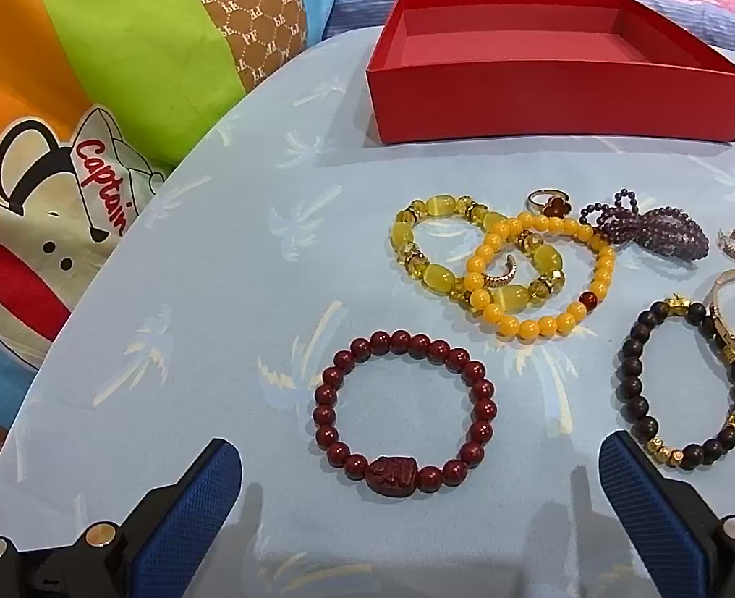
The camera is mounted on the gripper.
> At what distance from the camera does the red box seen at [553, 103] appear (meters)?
About 0.219 meters.
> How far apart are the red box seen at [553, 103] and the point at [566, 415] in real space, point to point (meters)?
About 0.177 meters.
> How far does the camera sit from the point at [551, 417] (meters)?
About 0.134 meters.
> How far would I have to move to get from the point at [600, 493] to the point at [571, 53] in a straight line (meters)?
About 0.368 meters.
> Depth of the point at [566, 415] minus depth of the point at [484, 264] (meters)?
About -0.034 meters.
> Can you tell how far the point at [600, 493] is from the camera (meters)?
About 0.114 meters.
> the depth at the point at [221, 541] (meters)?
About 0.129 meters.
